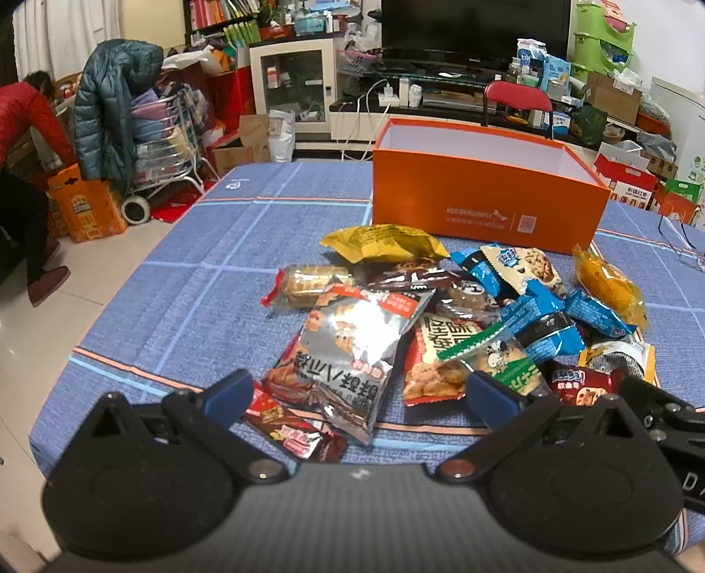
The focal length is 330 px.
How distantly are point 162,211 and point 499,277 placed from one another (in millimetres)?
1492

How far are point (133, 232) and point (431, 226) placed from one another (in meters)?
1.409

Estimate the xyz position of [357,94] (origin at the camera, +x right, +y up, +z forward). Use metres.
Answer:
(-0.039, 1.027, 1.475)

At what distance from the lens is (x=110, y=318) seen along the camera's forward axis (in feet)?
0.972

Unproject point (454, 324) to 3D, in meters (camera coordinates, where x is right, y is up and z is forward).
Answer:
(0.074, -0.025, 0.261)

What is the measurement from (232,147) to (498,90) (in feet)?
3.849

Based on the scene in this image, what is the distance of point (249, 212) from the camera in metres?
0.443

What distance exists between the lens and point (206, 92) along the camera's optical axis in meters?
1.277

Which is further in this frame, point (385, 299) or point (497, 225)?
point (497, 225)

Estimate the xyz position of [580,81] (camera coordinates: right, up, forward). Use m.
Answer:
(1.211, 1.193, 1.256)

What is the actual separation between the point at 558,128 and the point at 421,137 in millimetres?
1274

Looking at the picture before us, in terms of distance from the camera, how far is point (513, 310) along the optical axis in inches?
9.38

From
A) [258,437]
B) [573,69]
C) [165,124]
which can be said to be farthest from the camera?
[573,69]

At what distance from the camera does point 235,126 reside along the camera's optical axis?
1.552 m

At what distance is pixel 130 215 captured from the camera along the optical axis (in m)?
1.201

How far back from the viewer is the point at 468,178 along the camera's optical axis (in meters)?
0.325

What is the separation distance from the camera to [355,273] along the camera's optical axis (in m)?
0.307

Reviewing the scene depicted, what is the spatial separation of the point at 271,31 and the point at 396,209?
5.411ft

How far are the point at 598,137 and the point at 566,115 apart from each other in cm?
18.8

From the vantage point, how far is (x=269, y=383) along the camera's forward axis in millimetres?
233

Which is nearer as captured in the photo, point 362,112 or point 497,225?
point 497,225

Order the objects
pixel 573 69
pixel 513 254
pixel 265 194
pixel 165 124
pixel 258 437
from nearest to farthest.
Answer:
pixel 258 437
pixel 513 254
pixel 265 194
pixel 165 124
pixel 573 69

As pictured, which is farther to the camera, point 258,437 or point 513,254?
point 513,254
